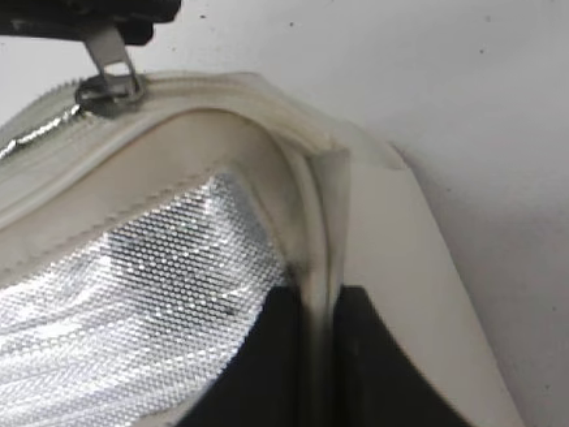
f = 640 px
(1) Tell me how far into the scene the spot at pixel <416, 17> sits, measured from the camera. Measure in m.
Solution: Approximately 0.240 metres.
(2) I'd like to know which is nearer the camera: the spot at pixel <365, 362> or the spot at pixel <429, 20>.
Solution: Going with the spot at pixel <365, 362>.
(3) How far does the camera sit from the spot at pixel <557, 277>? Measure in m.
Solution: It's roughly 0.228 metres from the lens.
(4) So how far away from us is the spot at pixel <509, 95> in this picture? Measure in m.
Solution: Looks like 0.230 metres.
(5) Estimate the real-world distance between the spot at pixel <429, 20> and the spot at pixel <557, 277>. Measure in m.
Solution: About 0.107 metres apart.
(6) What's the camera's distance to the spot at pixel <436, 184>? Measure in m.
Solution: Depth: 0.242 metres.
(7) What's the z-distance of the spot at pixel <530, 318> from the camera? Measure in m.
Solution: Depth: 0.232 metres.
